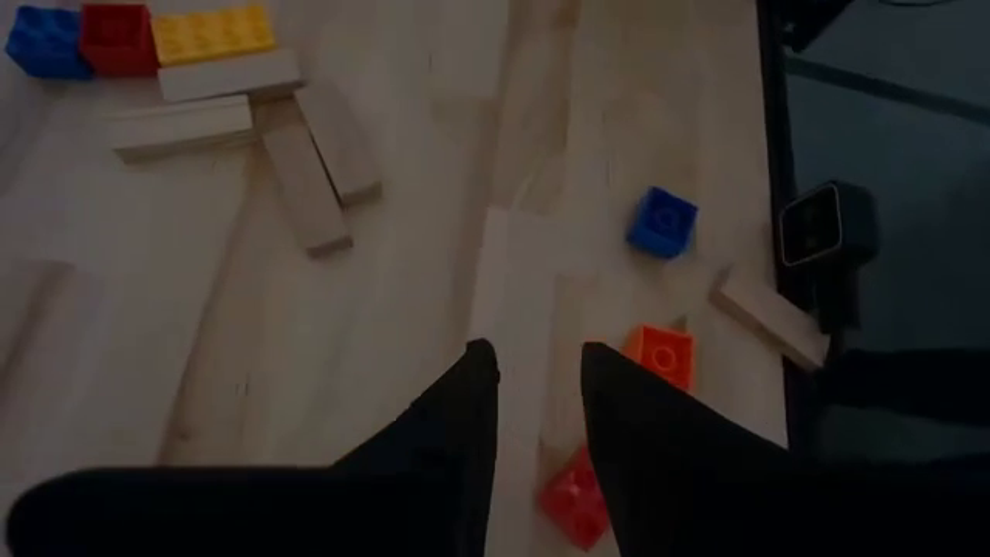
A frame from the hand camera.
Could you tell me how long the small tan wooden block at (747,300) is in the real world?
roughly 77 millimeters
Tell me the width of the small tan wooden block at (747,300) in the real world.
roughly 27 millimeters
What would you say the width of the blue brick at (661,229) is?
roughly 35 millimeters
I'm wondering how far the small tan wooden block at (747,300) is from the yellow block at (204,36).
roughly 358 millimeters
